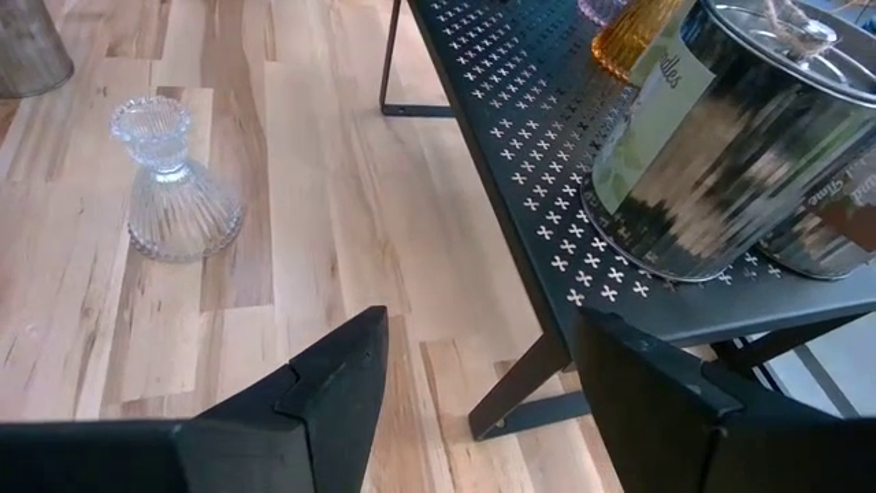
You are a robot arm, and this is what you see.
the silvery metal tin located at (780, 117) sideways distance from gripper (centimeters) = 9.2 to the right
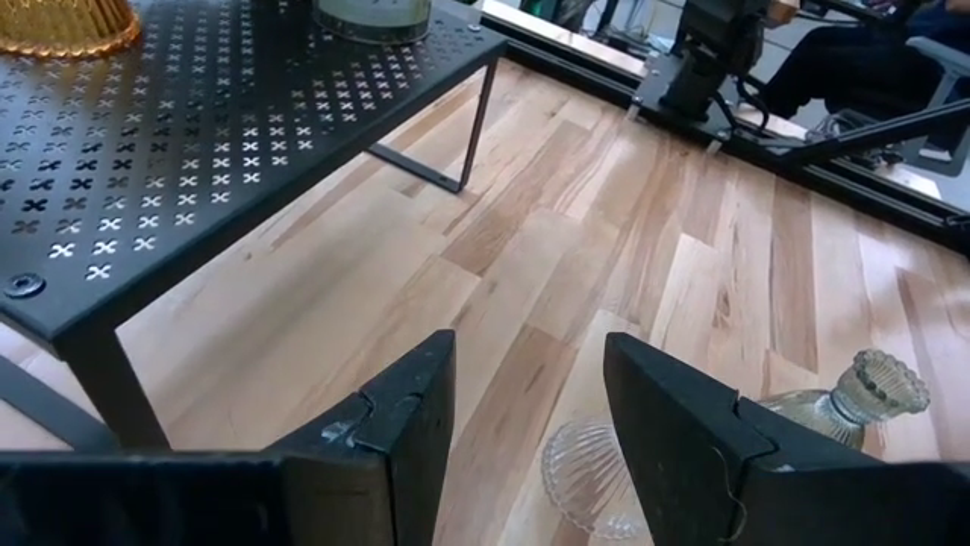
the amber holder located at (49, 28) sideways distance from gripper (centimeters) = 21.2 to the left
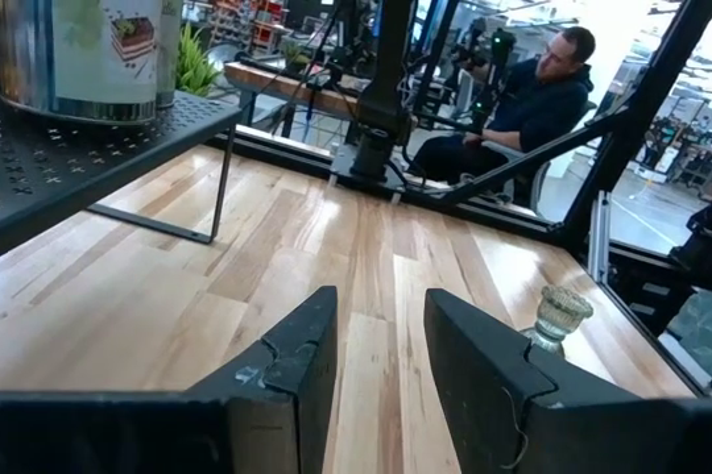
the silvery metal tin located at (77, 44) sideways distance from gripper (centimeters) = 15.9 to the left
